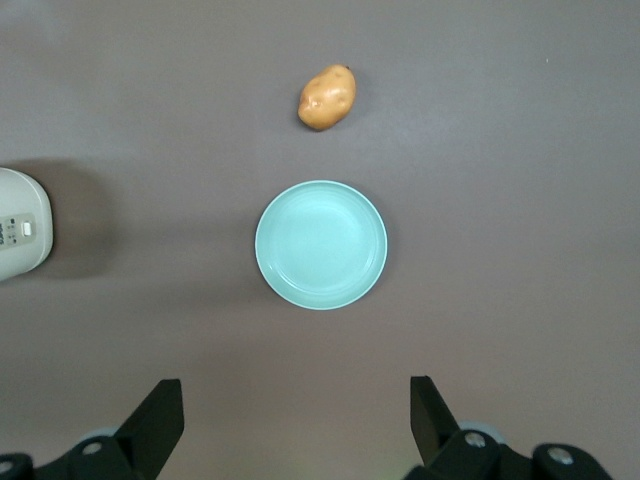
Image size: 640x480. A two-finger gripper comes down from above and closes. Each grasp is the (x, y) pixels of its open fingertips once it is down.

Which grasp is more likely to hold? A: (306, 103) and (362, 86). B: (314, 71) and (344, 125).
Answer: B

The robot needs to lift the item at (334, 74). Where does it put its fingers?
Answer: [[309, 74], [345, 125]]

